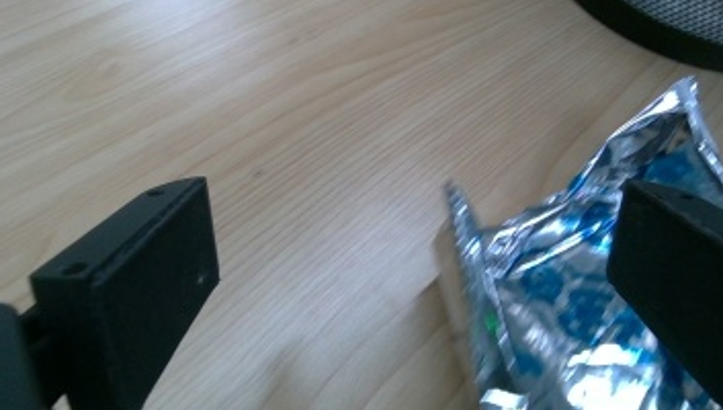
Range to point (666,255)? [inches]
About 3.2 inches

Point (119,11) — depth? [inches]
About 9.1 inches

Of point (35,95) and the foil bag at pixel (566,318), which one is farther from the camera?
Point (35,95)

